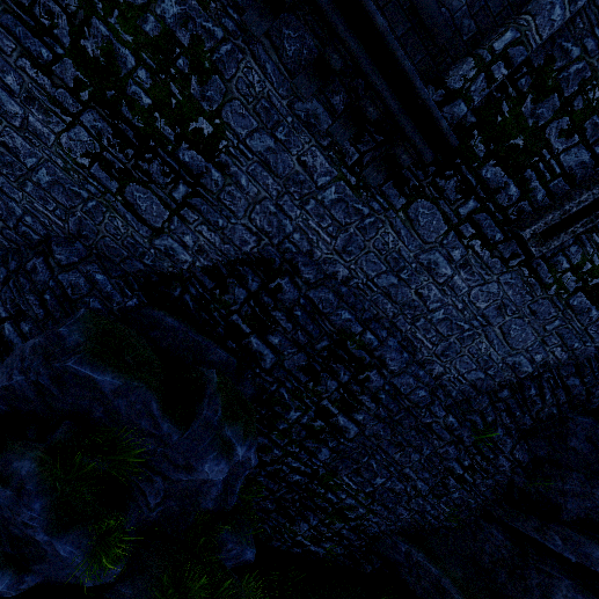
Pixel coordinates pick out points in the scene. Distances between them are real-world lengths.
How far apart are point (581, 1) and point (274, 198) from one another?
4.81 metres

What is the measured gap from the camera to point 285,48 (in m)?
5.18

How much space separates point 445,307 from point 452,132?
3.63 metres

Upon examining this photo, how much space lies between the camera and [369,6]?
14.6 ft

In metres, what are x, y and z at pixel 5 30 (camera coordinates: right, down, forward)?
(-4.21, -3.84, 5.01)

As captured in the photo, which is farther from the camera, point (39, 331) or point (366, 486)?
point (366, 486)

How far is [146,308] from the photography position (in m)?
7.16

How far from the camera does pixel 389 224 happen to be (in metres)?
6.71

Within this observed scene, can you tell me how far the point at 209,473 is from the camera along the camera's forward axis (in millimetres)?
6467

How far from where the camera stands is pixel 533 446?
9.72 meters

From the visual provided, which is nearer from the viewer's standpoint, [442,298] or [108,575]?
[108,575]

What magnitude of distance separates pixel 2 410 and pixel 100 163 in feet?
14.7

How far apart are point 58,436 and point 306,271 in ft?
16.4

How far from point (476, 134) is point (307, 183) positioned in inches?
108

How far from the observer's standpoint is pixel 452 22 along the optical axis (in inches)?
210

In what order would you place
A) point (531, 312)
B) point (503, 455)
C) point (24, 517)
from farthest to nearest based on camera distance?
1. point (503, 455)
2. point (531, 312)
3. point (24, 517)

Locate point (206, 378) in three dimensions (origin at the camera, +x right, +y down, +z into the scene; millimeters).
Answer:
(-1746, 1464, 6898)

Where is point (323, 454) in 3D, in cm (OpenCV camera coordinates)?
(58, 382, 931)

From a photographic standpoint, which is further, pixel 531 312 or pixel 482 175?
pixel 531 312

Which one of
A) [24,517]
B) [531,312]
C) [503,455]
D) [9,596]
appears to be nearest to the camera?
[24,517]

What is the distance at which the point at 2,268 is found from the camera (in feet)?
23.1

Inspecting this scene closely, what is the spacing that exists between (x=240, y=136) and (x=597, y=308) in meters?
7.74

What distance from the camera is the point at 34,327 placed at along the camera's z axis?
6941 mm
